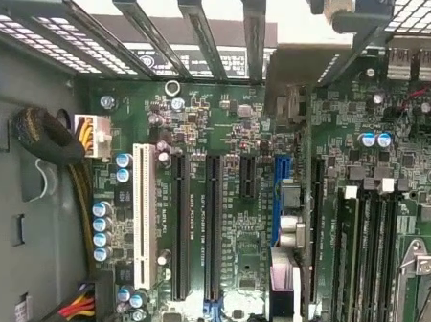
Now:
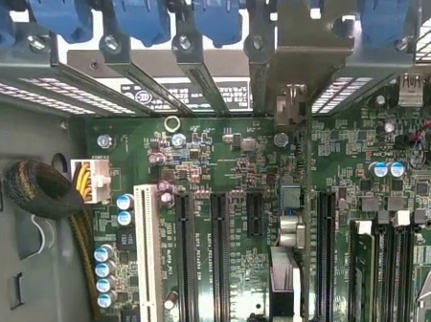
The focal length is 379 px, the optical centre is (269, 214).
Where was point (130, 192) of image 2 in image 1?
[130, 151]
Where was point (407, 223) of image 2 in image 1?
[391, 190]
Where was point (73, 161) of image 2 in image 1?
[76, 116]
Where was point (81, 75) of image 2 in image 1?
[90, 19]
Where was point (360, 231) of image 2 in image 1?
[346, 196]
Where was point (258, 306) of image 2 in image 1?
[246, 267]
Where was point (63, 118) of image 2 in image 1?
[69, 75]
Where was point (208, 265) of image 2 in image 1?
[201, 225]
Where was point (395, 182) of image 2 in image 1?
[382, 154]
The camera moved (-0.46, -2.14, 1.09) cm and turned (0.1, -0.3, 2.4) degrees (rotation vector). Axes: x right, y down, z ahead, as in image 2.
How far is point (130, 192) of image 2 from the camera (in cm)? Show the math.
Same point in image 1: (130, 151)
Lens distortion: small
Without the rotation = (130, 151) rotated by (-0.1, 0.3, -2.4) degrees = (130, 158)
Parallax in y = 158 - 192 = -34 px
Pixels from centre = 158 - 214 = -56 px
Depth = (focal length × move down - pixels from centre × move ahead) / parallax = (379 × (-2.14) - (-56) × 1.09) / (-34) = (-811.06 - (-61.04)) / (-34) = -750.02 / (-34) = 22.1 cm
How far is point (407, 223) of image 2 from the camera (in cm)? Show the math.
Same point in image 1: (391, 190)
Lens distortion: small
Without the rotation = (391, 190) rotated by (-0.1, 0.3, -2.4) degrees = (392, 185)
Parallax in y = 185 - 223 = -38 px
Pixels from centre = 185 - 214 = -29 px
Depth = (focal length × move down - pixels from centre × move ahead) / parallax = (379 × (-2.14) - (-29) × 1.09) / (-38) = (-811.06 - (-31.61)) / (-38) = -779.45 / (-38) = 20.5 cm
